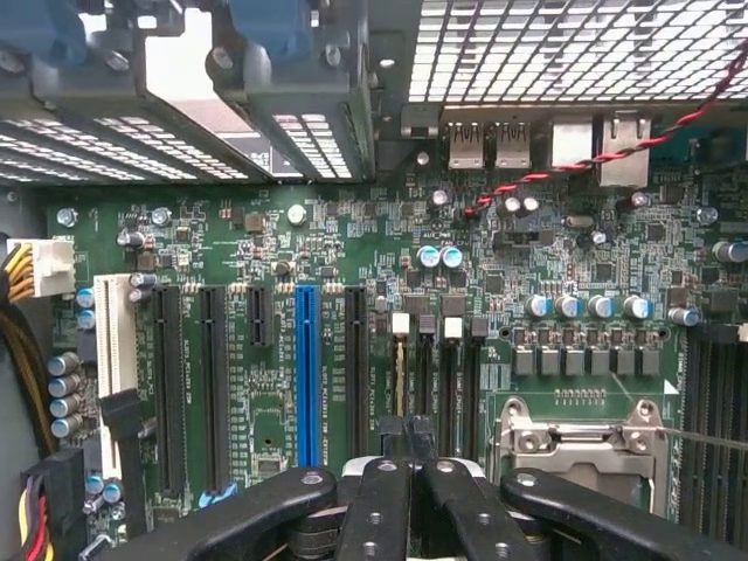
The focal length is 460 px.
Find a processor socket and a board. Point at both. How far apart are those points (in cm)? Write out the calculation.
Processor socket: at (579, 440), depth ≈ 19.6 cm
Board: at (281, 234), depth ≈ 19.8 cm
Offset in the image plane ≈ 15.5 cm
Depth offset = 19.8 − 19.6 = 0.2 cm
Distance = √(offset in the image plane² + depth offset²) = √(15.5² + 0.2²) = 15.5 cm
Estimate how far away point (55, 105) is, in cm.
9.4
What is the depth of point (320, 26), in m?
0.08
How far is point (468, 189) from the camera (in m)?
0.19
